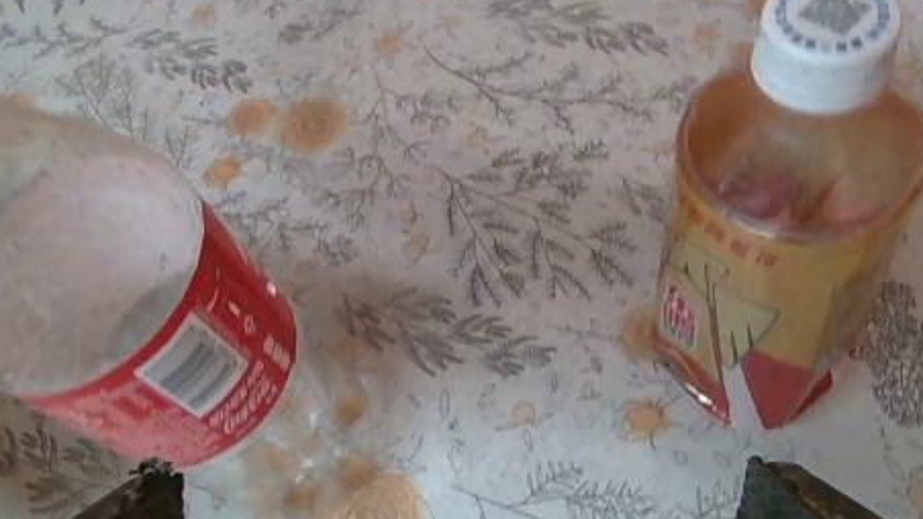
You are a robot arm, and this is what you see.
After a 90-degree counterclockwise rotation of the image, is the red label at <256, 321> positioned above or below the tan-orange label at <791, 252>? below
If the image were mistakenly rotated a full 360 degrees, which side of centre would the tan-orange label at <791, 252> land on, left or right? right
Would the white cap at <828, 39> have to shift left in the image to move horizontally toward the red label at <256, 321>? yes
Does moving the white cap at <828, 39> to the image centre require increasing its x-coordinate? no
